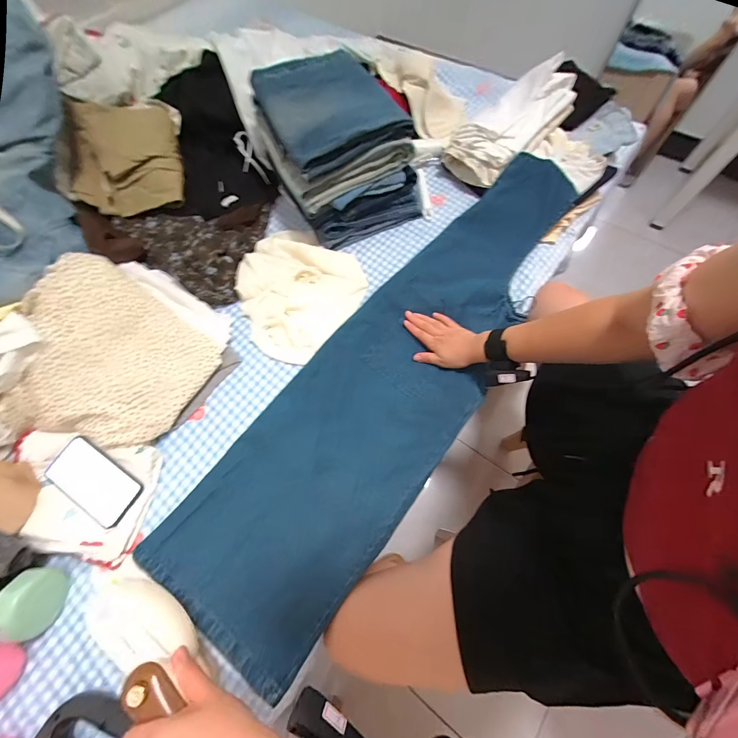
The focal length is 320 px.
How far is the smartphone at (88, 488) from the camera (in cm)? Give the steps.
Opposite edges: (58, 453), (128, 510)
Actual size across the view ≈ 15.0 cm
Size in the image = sqrt((128 - 58)^2 + (510 - 453)^2) = 90 px
Distance = focal length * actual size / size in the image = 320 * 15.0 / 90 = 53.3 cm
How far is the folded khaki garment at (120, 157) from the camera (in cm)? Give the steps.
Opposite edges: (58, 157), (181, 157)
Actual size across the view ≈ 27.5 cm
Size in the image = 181 - 58 = 123 px
Distance = focal length * actual size / size in the image = 320 * 27.5 / 123 = 71.5 cm
